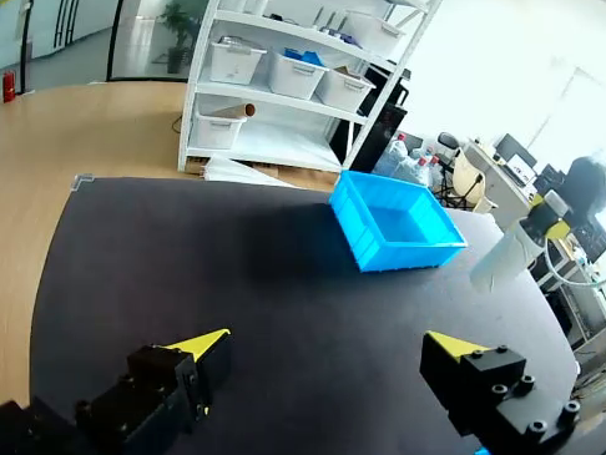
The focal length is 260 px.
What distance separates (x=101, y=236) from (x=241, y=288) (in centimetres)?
20.7

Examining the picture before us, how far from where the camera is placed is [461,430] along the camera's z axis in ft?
0.177

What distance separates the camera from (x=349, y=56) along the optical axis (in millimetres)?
1547

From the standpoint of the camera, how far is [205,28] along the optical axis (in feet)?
3.002

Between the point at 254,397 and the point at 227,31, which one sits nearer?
the point at 254,397

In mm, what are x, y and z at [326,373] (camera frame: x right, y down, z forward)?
(23, 164, 263)

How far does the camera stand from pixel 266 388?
0.231 m

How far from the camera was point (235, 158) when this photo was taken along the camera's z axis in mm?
1531

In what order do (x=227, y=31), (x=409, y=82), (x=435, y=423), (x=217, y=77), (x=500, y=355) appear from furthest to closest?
(x=409, y=82) > (x=227, y=31) > (x=217, y=77) > (x=435, y=423) > (x=500, y=355)

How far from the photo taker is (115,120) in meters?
1.633

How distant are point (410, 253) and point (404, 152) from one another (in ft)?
5.701

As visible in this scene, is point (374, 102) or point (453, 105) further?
point (453, 105)

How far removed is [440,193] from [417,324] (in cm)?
192.4

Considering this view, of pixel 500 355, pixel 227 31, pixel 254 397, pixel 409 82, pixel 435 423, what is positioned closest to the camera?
pixel 500 355

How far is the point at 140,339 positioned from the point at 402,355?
0.324 metres

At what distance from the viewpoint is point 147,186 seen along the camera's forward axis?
1.183 feet

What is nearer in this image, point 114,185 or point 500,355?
point 500,355

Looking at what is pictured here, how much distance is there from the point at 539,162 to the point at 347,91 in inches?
92.67

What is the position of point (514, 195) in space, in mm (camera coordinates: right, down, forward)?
(1938, -328, 1840)

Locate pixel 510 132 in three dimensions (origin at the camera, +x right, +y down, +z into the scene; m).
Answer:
(2.254, -1.093, 2.090)

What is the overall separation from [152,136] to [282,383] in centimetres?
196.8

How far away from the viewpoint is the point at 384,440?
215mm

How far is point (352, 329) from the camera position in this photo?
12.44 inches
